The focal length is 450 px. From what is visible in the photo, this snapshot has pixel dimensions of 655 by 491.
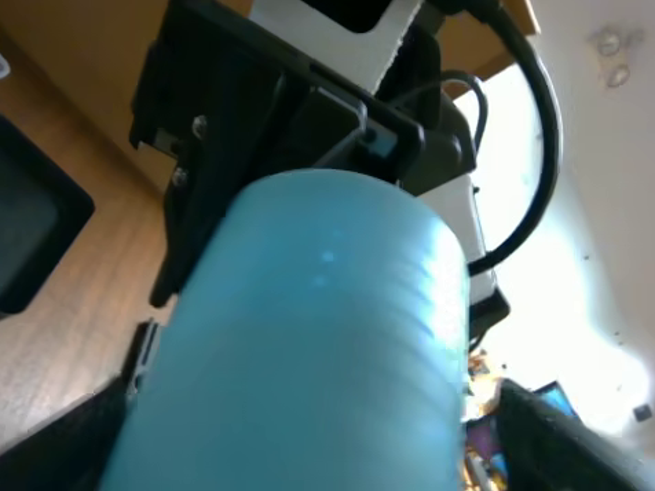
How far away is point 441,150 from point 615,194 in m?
3.322

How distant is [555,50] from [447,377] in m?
3.158

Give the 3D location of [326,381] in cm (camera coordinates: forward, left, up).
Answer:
(7.3, 0.0, -2.2)

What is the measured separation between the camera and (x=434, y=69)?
0.233m

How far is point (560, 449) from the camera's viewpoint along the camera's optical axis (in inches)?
2.74

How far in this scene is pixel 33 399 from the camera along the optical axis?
479mm

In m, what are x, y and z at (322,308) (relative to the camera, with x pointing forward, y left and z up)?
(0.082, 0.001, -0.012)

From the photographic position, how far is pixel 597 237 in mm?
3130

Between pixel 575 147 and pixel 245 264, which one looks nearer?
pixel 245 264

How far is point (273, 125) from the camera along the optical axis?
0.130 m

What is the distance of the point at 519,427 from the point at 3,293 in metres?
0.590

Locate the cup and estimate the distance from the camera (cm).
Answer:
[314, 341], 7.8 cm

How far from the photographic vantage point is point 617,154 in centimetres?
289.7

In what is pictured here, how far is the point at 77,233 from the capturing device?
0.626 meters

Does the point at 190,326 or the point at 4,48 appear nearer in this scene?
the point at 190,326

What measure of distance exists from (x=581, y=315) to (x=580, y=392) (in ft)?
2.423

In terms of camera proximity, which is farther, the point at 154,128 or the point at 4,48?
the point at 4,48

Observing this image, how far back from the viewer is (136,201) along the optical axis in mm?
842
